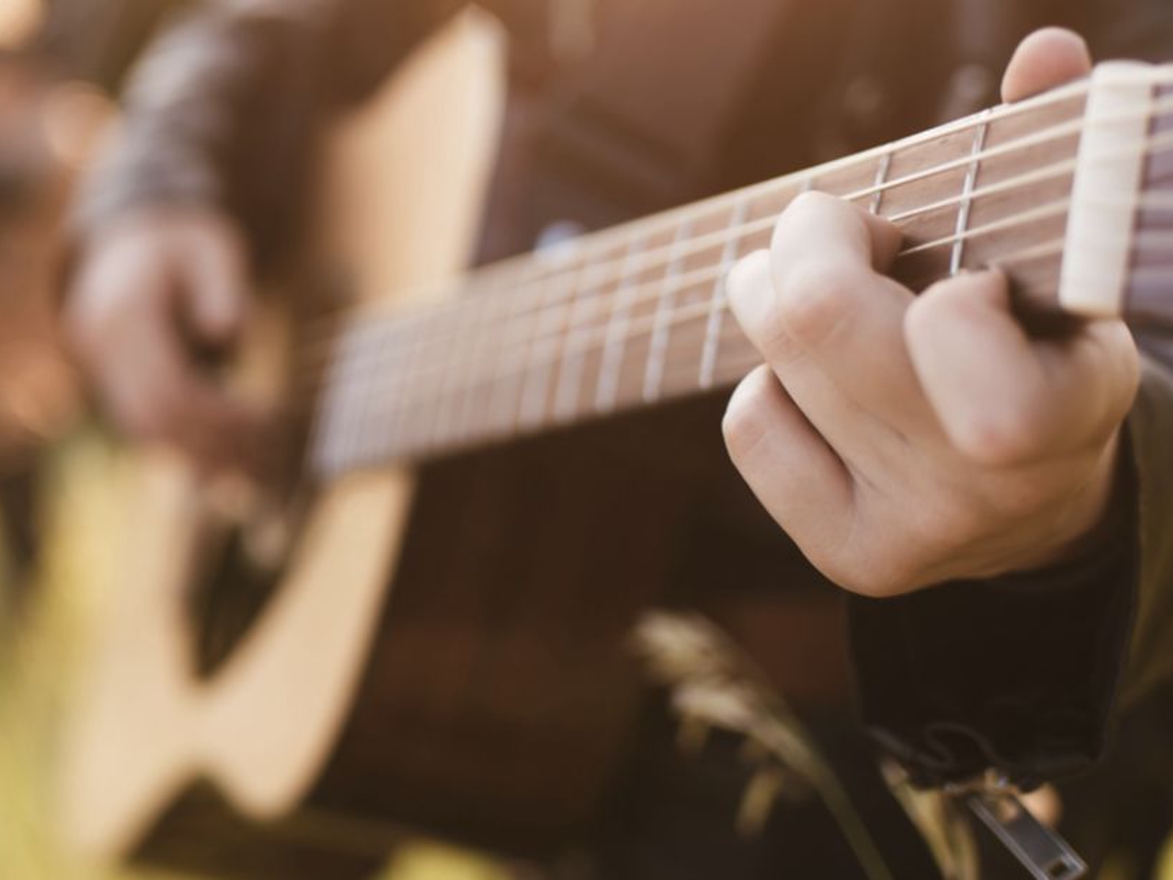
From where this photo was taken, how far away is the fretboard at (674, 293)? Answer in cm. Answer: The depth is 82.9 centimetres.
